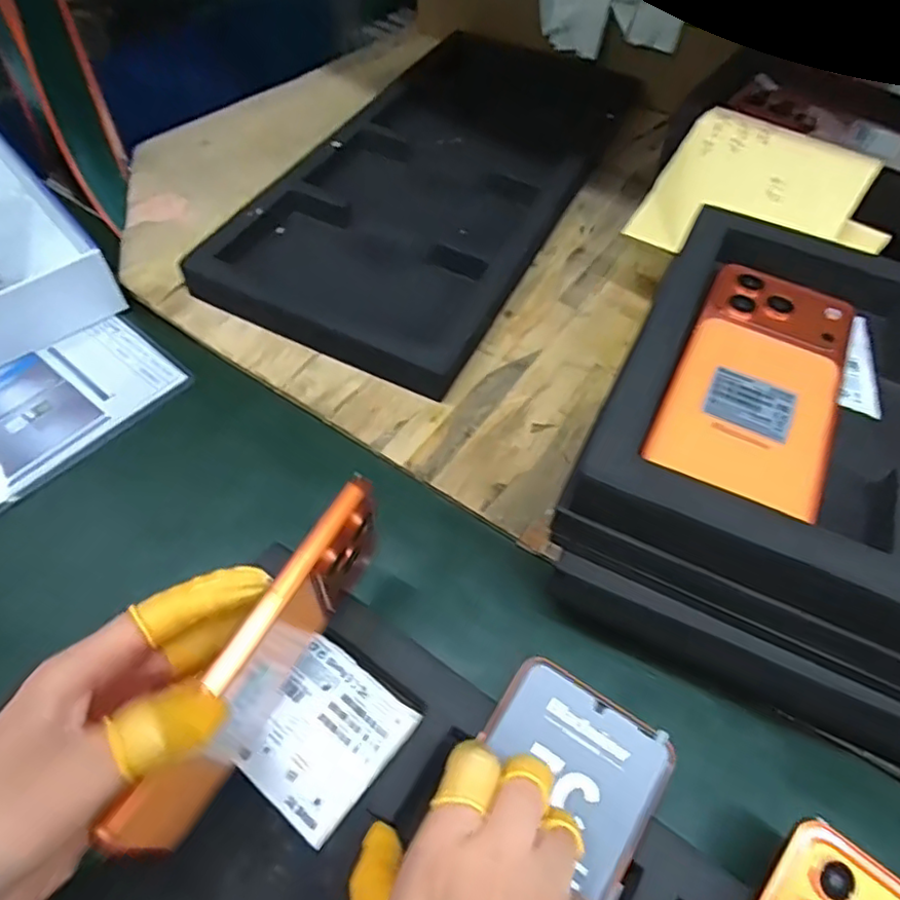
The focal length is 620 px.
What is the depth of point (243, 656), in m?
0.261
